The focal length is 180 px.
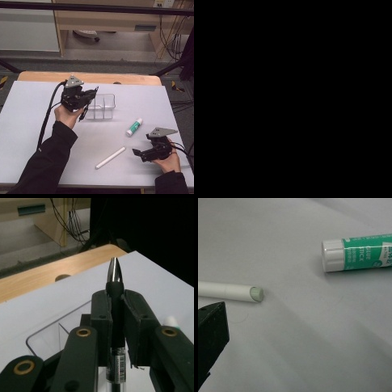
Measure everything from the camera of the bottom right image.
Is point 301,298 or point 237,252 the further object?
point 237,252

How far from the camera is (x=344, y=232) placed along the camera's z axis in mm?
171

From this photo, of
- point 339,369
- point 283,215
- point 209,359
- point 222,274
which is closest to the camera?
point 209,359

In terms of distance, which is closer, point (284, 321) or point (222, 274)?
point (284, 321)

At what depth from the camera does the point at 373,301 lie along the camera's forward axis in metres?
0.131

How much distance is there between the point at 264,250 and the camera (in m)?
0.170

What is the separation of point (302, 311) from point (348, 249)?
0.057 metres

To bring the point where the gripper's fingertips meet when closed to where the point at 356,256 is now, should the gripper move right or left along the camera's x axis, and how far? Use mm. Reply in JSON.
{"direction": "right", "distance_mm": 36}

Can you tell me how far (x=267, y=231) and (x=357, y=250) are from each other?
0.099 meters

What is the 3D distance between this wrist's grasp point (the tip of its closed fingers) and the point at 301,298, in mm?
28

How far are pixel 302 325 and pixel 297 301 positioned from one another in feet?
0.065

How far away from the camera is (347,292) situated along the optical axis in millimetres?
138

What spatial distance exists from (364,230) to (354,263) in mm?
58

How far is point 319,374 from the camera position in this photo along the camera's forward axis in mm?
111

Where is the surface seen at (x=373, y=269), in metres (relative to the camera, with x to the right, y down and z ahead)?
(0.066, -0.021, 0.146)

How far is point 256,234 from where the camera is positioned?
18.3cm

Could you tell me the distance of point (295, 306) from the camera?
0.137 m

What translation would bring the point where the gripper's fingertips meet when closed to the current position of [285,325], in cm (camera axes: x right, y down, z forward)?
(-1.7, 1.6, 1.7)

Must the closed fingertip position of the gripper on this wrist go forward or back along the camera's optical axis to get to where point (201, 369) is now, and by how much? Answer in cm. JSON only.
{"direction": "back", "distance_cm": 4.4}

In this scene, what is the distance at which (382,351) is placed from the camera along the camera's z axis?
0.113 m

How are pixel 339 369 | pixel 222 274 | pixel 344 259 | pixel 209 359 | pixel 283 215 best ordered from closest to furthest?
pixel 209 359 → pixel 339 369 → pixel 344 259 → pixel 222 274 → pixel 283 215

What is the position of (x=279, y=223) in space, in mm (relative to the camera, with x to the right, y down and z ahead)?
(-17, -77, 188)

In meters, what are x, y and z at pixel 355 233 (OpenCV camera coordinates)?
(0.058, -0.060, 0.169)

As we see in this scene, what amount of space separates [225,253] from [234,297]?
60 millimetres

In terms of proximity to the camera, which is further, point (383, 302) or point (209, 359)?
point (383, 302)

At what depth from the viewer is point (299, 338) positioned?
124mm

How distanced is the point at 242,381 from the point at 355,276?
0.375ft
